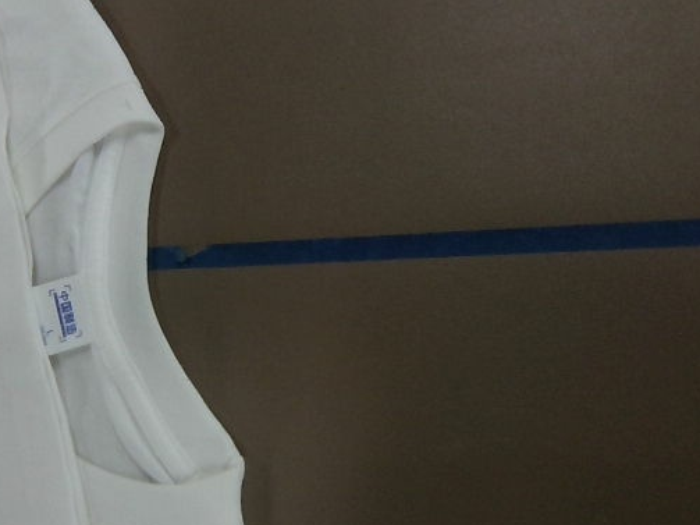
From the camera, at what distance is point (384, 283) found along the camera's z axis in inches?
10.10

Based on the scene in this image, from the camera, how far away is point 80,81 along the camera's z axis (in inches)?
11.44

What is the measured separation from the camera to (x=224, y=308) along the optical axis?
0.874 feet

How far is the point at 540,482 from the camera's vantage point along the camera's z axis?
237 millimetres

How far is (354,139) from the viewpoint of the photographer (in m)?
0.27

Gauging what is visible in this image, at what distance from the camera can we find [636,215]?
244 millimetres

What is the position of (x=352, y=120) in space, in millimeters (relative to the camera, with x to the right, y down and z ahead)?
(1, -60, 268)

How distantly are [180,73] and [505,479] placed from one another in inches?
8.54

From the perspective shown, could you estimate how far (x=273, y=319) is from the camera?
0.26m

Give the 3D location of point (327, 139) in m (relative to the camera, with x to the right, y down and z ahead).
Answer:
(-0.009, -0.052, 0.269)

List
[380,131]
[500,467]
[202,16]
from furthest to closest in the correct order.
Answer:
[202,16] → [380,131] → [500,467]

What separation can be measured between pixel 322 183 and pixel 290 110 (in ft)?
0.12

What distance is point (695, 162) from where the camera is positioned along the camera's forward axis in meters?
0.24

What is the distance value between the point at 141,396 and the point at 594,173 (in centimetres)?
20.1

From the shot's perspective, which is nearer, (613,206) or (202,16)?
(613,206)

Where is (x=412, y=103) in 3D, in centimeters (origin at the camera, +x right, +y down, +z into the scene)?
(2.6, -6.6, 26.5)

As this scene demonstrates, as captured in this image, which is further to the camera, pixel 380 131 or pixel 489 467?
pixel 380 131

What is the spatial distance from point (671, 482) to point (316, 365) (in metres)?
0.13

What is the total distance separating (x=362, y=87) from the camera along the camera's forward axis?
27.0 centimetres

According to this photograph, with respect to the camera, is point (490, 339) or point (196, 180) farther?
point (196, 180)

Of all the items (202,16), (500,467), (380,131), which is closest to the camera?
(500,467)

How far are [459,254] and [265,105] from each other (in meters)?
0.11

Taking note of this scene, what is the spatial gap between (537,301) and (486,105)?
81mm
